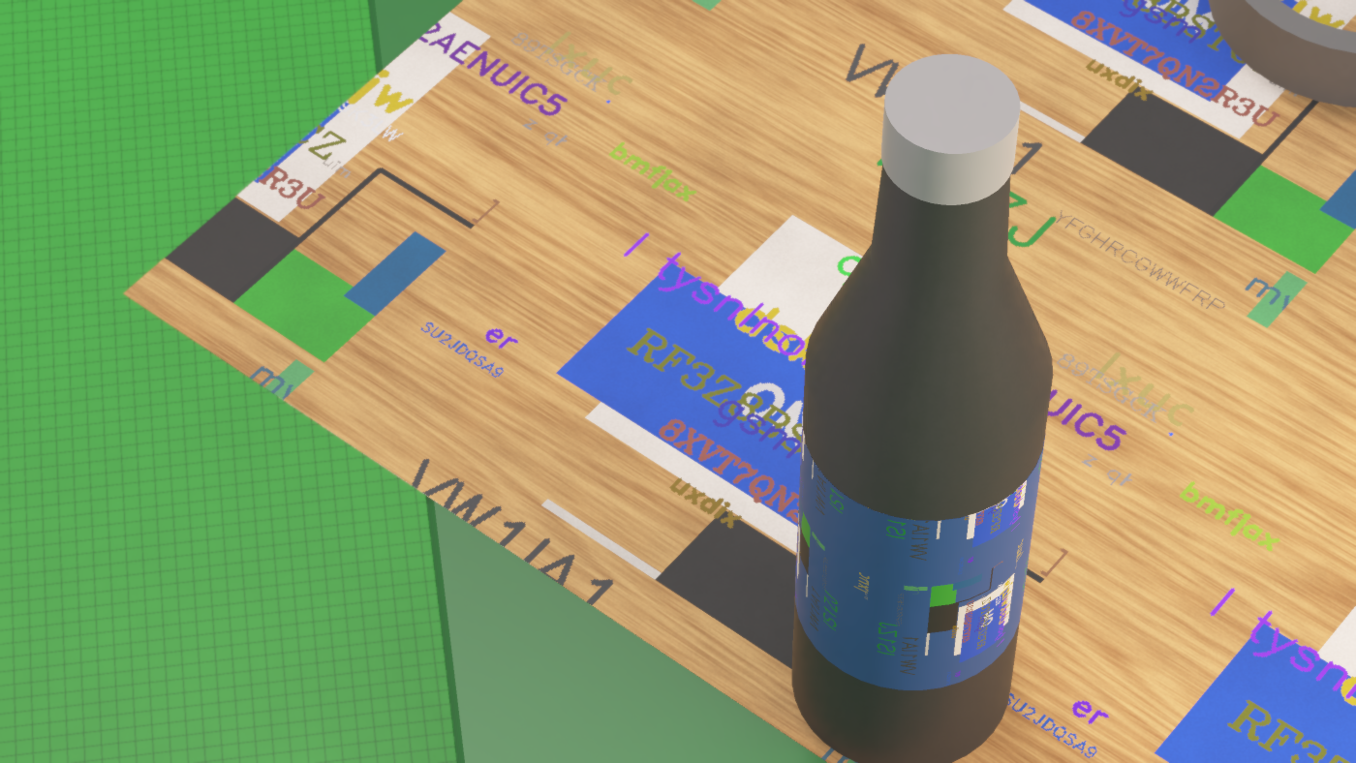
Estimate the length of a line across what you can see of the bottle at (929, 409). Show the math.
True size ≈ 5.9 cm
Endpoints: (803, 403), (1047, 415)
Size in the image = √((1047 − 803)² + (415 − 403)²) = 244 px
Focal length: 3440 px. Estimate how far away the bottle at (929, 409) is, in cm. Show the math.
Distance from the camera = focal length × true size / size in the image = 3440 × 5.9 / 244 = 83.2 cm
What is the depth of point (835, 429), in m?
0.82
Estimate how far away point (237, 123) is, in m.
1.88
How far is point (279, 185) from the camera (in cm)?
105.4
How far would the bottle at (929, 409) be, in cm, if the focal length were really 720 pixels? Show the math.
Distance from the camera = focal length × true size / size in the image = 720 × 5.9 / 244 = 17.4 cm
